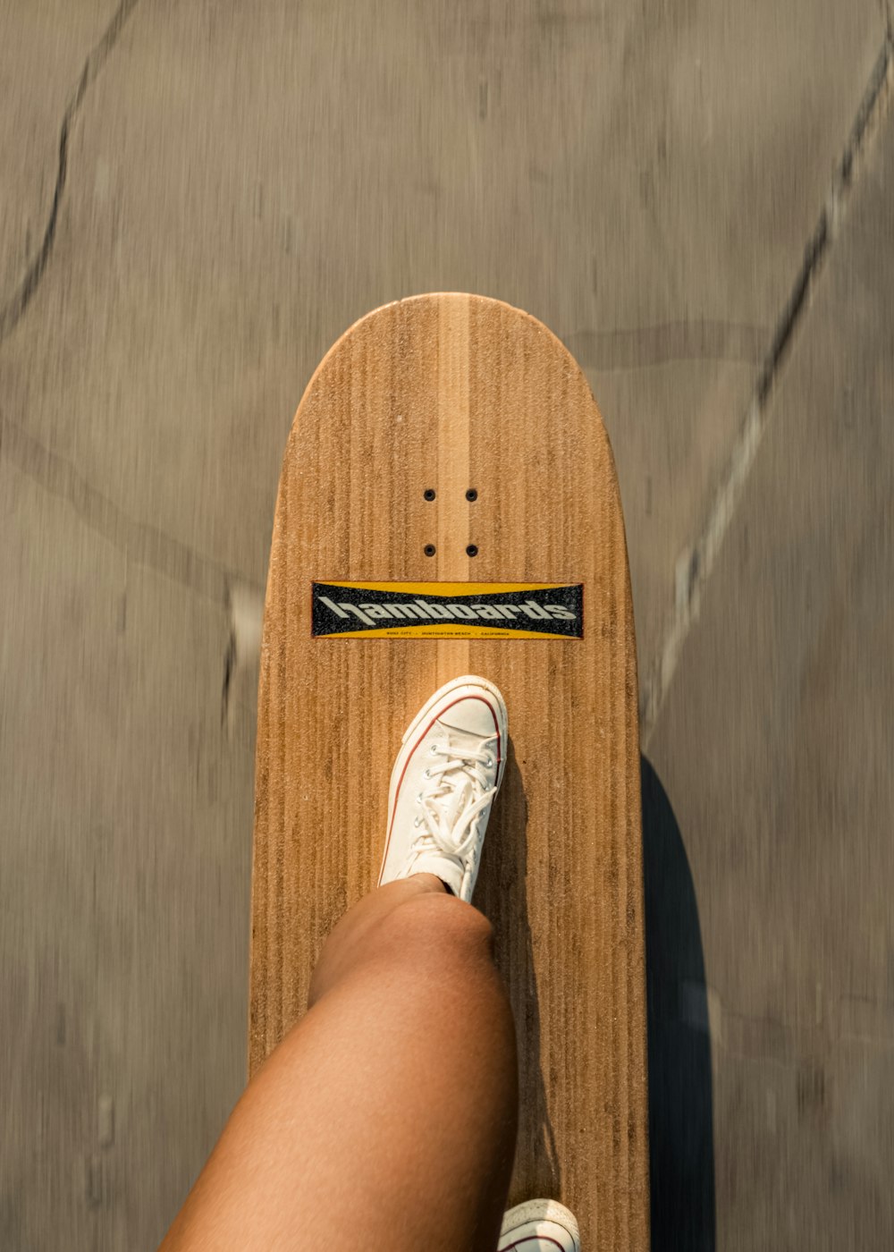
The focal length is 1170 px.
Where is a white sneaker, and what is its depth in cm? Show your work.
Position in the image: (446, 785)
Opposite edges: (424, 873), (474, 675)
Size in the image = √((474 - 424)² + (873 - 675)²) = 204 px
True size ≈ 19.5 cm
Distance from the camera = focal length · true size / size in the image = 1170 · 19.5 / 204 = 111.8 cm
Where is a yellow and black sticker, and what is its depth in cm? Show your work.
Position in the image: (447, 609)
Opposite edges: (312, 609), (582, 611)
Size in the image = √((582 - 312)² + (611 - 609)²) = 270 px
True size ≈ 26.5 cm
Distance from the camera = focal length · true size / size in the image = 1170 · 26.5 / 270 = 114.8 cm
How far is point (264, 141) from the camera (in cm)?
135.1
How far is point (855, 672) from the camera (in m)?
1.339
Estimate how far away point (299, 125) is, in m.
1.353
